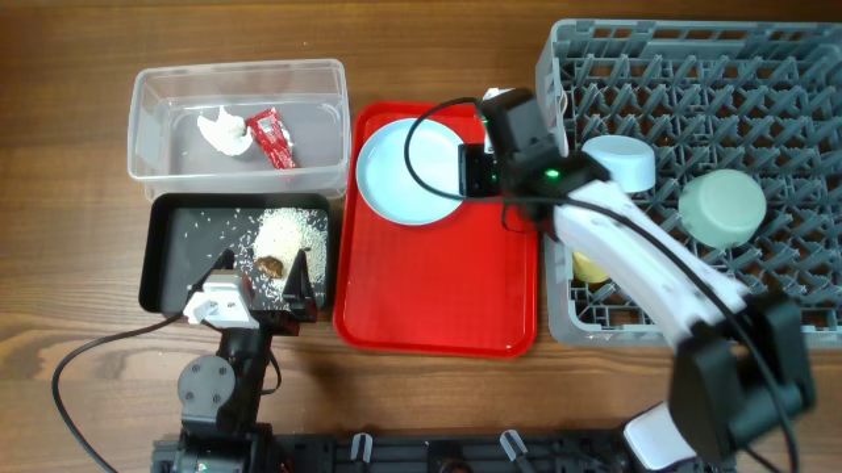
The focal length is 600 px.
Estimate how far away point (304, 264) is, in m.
0.740
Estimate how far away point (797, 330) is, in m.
0.432
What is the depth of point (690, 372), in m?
0.430
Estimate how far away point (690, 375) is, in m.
0.432
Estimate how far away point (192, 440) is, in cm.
64.3
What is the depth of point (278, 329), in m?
0.707
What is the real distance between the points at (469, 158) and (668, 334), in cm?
34.6
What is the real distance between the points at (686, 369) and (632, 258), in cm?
10.2
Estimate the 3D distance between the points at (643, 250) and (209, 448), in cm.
47.9
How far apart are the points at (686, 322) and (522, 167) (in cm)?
24.5
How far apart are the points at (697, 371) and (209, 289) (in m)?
0.540
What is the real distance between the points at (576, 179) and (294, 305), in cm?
35.1
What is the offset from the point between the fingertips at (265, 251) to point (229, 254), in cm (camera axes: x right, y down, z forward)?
-4.7, 0.4, 0.8
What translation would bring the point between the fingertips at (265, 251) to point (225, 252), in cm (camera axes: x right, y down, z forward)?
-4.9, 0.2, -0.3
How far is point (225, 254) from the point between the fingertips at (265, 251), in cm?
4.9
